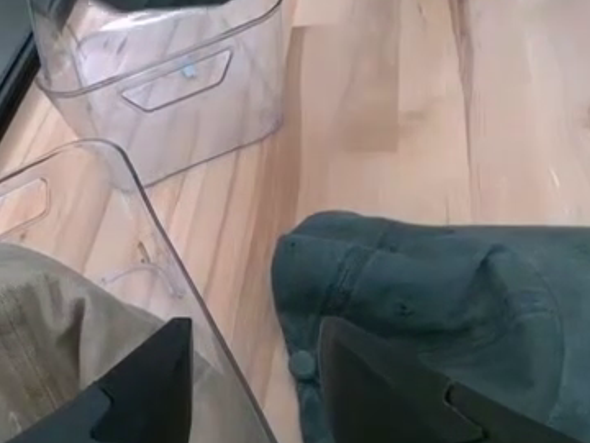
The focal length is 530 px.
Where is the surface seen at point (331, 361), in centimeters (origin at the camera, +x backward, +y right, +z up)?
(-9.7, 0.6, -2.5)

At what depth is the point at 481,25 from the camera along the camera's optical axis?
1.540 feet

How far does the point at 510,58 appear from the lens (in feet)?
1.451

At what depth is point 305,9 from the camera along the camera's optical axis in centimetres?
51.2

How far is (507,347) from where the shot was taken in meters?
0.259

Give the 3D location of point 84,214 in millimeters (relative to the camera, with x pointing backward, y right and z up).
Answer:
(-391, -162, 6)

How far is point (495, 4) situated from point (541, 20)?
40 millimetres

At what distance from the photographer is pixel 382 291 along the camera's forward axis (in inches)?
10.95

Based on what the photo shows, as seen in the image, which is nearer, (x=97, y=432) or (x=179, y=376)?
(x=97, y=432)

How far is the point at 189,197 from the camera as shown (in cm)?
39.0

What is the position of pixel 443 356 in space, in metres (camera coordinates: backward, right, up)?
(-0.273, 0.072, -0.067)

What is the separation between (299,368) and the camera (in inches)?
11.68

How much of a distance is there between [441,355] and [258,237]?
0.144m

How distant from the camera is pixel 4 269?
0.630 ft

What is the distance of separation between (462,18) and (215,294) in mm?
316

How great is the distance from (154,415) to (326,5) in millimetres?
500

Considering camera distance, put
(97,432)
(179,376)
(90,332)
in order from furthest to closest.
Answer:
(90,332), (179,376), (97,432)

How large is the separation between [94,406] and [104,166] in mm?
384

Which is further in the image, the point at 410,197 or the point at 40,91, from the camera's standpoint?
the point at 40,91

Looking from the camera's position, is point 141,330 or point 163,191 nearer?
point 141,330

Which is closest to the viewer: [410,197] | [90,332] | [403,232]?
[90,332]

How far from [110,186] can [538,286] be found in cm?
29.8

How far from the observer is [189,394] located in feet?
0.306
